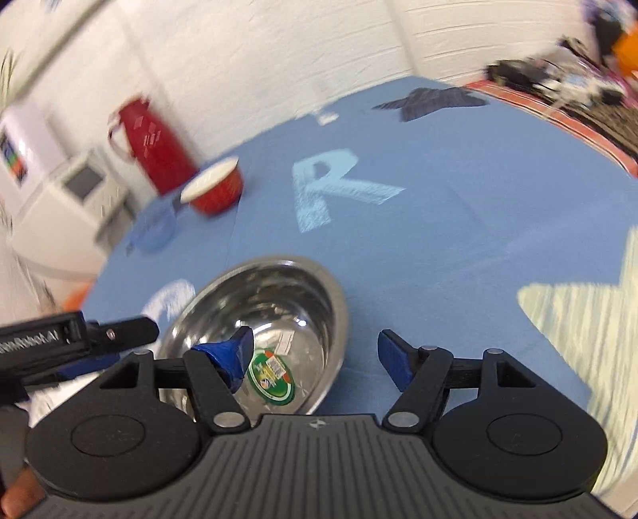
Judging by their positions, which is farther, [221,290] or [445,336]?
[221,290]

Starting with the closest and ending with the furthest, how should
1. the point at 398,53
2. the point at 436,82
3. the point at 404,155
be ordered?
1. the point at 404,155
2. the point at 436,82
3. the point at 398,53

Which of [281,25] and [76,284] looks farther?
[76,284]

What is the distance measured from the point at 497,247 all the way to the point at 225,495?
8.79 inches

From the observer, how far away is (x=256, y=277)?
0.724 ft

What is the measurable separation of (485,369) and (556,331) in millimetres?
110

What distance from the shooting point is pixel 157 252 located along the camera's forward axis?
1.506 ft

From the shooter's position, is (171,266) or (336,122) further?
(336,122)

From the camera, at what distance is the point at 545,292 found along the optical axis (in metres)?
0.152

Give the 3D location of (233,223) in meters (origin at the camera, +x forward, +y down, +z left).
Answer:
(0.399, -0.051, 0.117)

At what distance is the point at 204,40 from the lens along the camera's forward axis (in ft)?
1.945

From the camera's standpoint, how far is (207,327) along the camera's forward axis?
0.731ft

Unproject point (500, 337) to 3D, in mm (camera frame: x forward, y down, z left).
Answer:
(149, 46, -108)

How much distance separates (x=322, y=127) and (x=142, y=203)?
672 mm

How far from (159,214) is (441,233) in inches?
19.25

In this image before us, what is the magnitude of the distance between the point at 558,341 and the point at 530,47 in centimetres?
106.0

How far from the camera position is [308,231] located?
30.9 cm

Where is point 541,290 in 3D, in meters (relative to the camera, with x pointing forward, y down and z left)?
(0.154, 0.020, -0.146)

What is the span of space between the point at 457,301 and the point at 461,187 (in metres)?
0.133

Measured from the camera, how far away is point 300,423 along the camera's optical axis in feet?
0.183

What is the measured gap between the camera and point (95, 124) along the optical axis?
2.197 ft

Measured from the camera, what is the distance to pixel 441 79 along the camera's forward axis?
27.82 inches

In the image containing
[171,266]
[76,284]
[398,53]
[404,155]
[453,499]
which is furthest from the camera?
[76,284]
